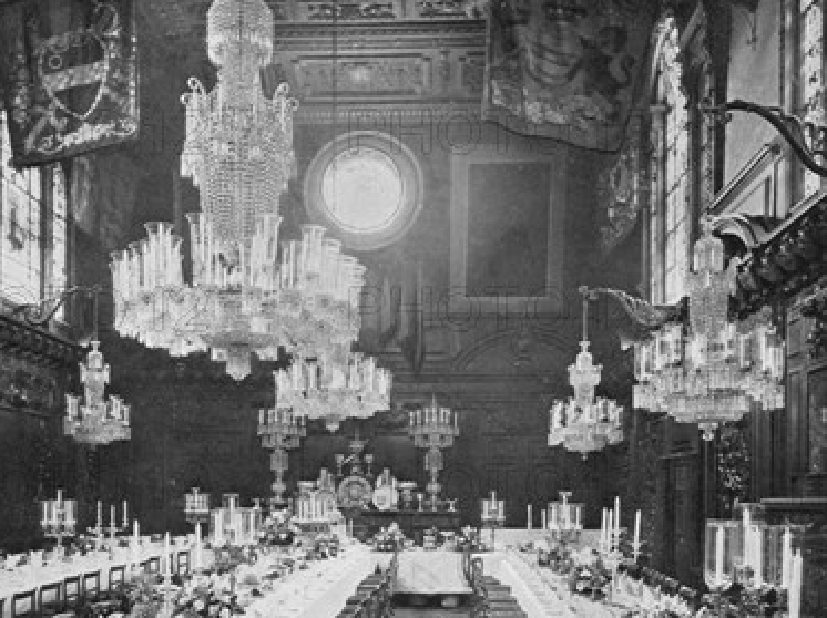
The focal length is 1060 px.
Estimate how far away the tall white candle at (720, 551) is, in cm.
454.5
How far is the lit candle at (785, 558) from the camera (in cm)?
382.2
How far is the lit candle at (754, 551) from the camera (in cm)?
478.1
